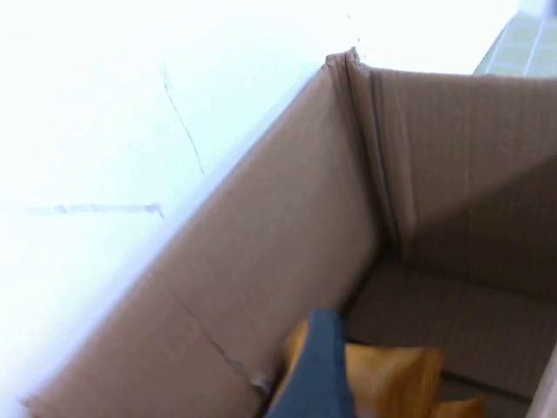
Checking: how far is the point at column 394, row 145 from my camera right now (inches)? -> Looks like 15.3 in.
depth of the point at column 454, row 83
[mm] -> About 332 mm from the camera.
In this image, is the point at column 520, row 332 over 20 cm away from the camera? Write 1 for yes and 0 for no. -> 1
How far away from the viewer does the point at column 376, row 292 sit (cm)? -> It's about 47.5 cm away.
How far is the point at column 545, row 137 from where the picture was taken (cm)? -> Maybe 32.6 cm.
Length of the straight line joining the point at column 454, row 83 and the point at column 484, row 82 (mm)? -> Estimated: 18 mm.
